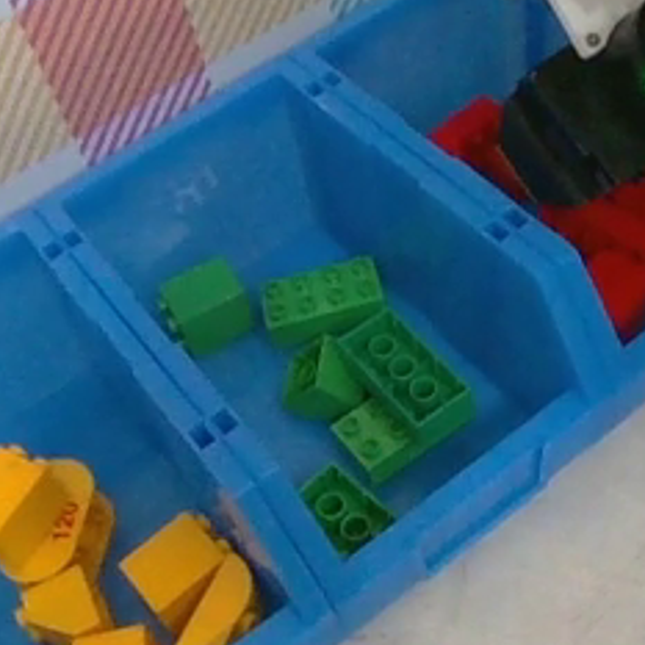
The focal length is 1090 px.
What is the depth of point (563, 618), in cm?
46.8
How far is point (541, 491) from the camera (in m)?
0.51
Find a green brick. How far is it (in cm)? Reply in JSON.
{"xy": [322, 391], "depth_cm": 53.0}
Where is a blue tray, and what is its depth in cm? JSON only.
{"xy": [26, 341], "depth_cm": 54.5}
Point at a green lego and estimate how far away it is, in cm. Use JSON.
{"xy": [206, 303], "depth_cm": 57.0}
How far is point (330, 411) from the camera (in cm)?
54.0
